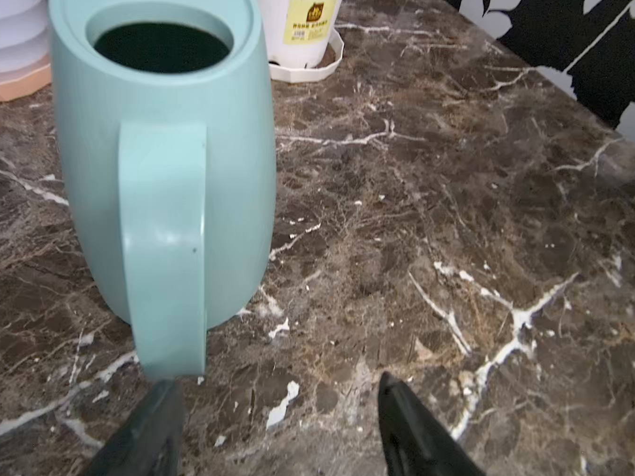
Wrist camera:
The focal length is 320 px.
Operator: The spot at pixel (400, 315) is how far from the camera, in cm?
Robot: I'd estimate 26.9 centimetres.
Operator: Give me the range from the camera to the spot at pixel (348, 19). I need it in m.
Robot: Maybe 0.535 metres.
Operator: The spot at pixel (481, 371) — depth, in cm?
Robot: Maybe 26.4 centimetres.
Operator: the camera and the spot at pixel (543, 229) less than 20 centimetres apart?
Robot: No
